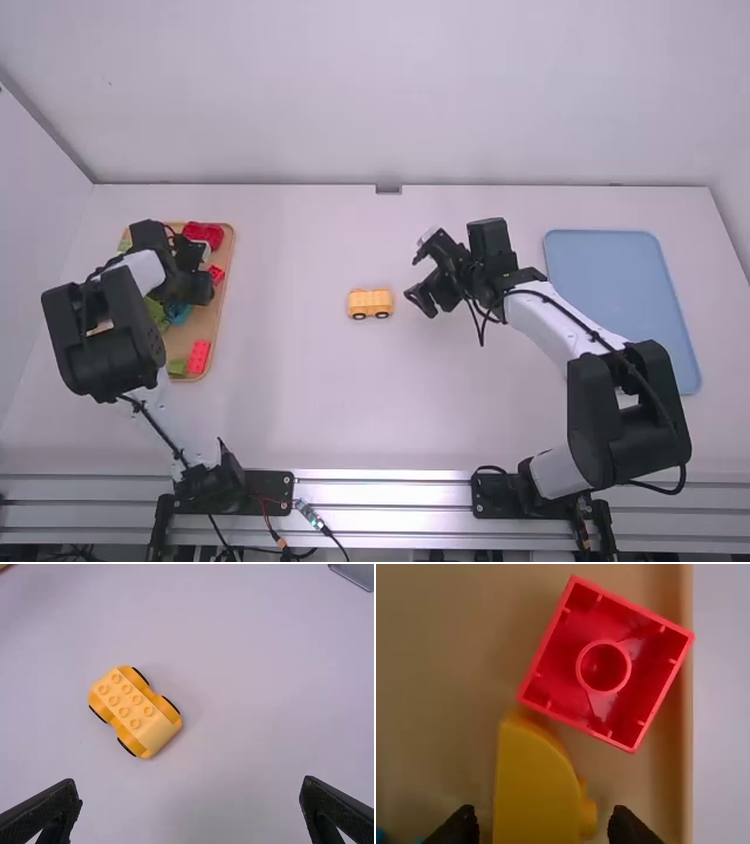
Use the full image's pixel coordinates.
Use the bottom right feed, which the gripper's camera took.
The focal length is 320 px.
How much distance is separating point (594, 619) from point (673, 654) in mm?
23

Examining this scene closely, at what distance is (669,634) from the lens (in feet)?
0.258

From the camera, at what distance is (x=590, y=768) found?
0.336 ft

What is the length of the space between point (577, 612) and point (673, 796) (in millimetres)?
65

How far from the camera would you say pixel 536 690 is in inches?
3.26

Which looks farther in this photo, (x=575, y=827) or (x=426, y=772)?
(x=426, y=772)

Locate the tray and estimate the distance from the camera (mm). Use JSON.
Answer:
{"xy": [428, 631], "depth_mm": 94}

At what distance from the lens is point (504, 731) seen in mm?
69

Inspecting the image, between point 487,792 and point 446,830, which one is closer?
point 446,830

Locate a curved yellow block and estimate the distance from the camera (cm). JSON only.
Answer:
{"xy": [534, 828], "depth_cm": 7.1}

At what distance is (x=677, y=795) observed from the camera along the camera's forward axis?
105mm

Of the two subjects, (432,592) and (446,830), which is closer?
(446,830)

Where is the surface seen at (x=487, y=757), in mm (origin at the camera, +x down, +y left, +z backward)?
(17, 24, -101)

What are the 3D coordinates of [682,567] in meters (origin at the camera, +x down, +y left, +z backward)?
(-0.040, -0.034, -0.095)

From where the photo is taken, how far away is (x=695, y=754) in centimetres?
10.6

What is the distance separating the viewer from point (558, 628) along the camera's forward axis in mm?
84

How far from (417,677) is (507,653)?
0.029m

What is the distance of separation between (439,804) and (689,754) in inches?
3.24

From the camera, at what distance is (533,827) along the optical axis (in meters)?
0.071
